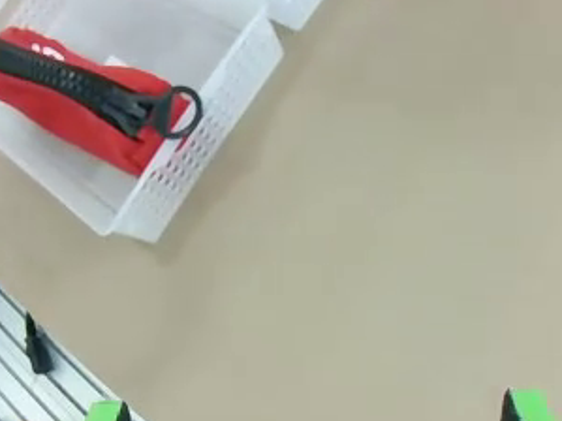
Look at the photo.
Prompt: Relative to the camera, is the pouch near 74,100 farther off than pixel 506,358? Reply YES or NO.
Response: YES

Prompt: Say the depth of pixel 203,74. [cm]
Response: 58.4 centimeters

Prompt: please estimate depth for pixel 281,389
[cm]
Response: 48.2 centimeters

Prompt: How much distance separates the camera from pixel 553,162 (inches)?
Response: 18.1 inches

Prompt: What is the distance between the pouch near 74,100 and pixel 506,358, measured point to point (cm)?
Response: 36.4 centimeters

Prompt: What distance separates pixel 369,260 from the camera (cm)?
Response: 48.8 centimeters

